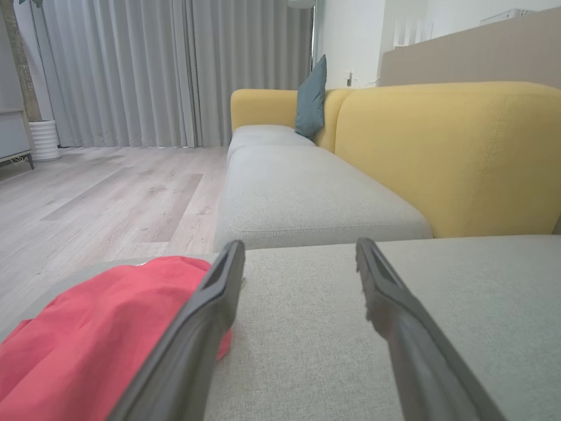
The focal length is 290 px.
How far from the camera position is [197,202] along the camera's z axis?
180.5cm

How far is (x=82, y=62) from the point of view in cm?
326.9

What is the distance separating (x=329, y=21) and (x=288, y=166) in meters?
2.400

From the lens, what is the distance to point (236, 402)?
23.8cm

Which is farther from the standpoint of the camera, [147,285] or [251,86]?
[251,86]

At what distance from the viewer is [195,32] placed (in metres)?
3.296

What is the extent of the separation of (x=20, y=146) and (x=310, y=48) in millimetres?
3065

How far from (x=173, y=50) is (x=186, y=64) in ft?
0.643

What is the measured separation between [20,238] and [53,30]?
2.991 metres

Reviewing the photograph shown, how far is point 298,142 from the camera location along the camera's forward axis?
1.738 meters

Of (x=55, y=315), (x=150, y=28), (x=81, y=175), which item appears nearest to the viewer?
(x=55, y=315)

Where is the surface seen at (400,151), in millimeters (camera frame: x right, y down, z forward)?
(407, -201, 950)

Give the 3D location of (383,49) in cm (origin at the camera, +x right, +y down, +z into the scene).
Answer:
(63.3, -98.6, 173.6)

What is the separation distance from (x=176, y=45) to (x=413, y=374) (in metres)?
3.930

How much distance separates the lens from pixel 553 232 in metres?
0.711

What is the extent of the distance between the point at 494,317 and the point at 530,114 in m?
0.523

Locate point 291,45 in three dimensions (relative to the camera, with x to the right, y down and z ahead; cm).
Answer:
(14.0, -196.2, 344.5)

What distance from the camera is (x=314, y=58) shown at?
135.66 inches

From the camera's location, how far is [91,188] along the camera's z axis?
2032 mm

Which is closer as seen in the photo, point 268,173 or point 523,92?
point 523,92

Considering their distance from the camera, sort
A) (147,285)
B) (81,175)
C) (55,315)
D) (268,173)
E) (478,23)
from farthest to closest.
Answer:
(81,175) > (478,23) > (268,173) > (55,315) > (147,285)

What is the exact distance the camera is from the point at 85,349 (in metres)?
0.199

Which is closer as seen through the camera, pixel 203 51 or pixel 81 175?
pixel 81 175
